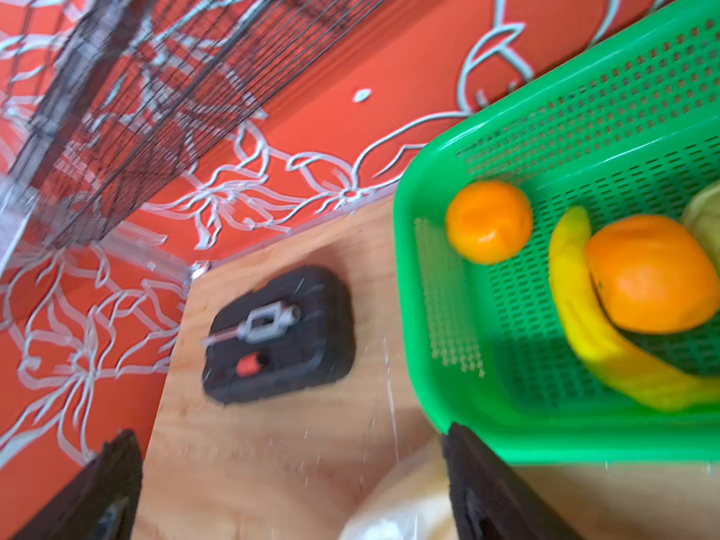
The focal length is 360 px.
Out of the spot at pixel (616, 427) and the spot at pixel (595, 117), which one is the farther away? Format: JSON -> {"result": "spot at pixel (595, 117)"}
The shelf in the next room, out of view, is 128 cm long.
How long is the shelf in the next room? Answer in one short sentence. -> The shelf in the next room is 128 cm long.
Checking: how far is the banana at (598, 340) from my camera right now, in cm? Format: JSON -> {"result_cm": 29.4}
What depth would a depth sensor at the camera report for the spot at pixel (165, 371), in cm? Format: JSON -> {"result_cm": 77.1}
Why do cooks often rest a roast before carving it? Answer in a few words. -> To help it keep its juices
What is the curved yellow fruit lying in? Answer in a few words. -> A green plastic basket
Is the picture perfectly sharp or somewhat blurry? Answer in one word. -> Blurry
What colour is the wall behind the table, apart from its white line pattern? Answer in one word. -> Red
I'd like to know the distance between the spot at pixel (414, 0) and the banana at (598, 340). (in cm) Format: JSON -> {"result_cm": 30.8}
